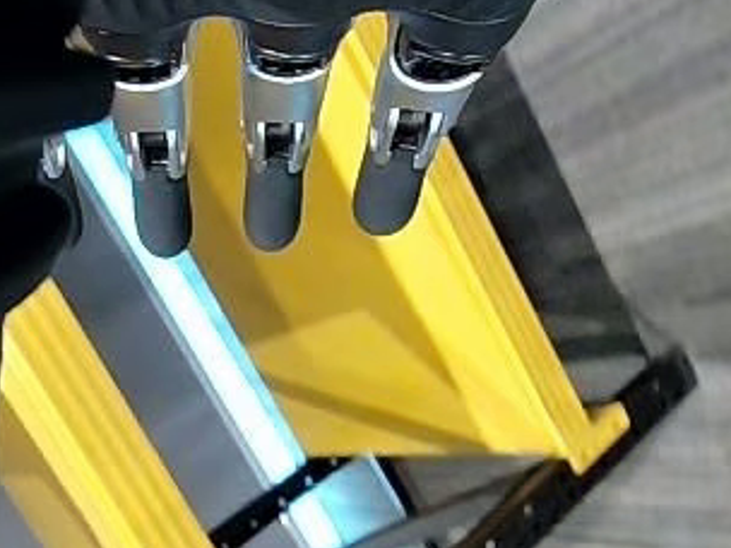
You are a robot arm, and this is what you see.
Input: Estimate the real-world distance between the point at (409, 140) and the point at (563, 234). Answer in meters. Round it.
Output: 0.66
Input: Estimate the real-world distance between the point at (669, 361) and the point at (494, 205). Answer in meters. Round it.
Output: 0.22
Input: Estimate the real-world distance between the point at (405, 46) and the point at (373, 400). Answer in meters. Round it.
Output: 0.71
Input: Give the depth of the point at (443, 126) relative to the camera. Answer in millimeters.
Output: 161
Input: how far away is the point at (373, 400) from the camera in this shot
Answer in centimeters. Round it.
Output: 82
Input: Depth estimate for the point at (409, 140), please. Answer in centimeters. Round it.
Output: 16
